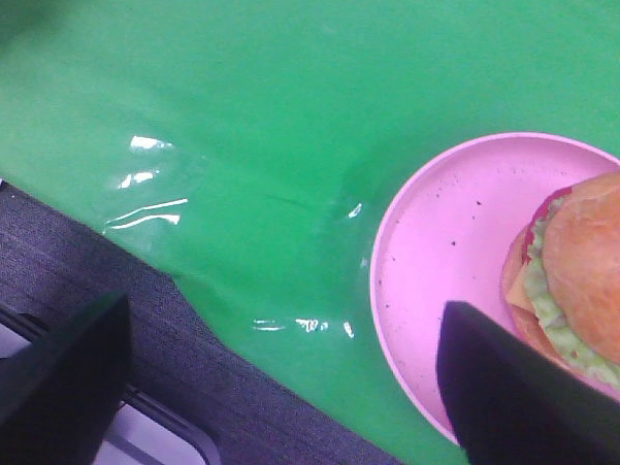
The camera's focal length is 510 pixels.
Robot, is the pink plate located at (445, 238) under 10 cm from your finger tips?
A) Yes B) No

B

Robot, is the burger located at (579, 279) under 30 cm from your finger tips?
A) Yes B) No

A

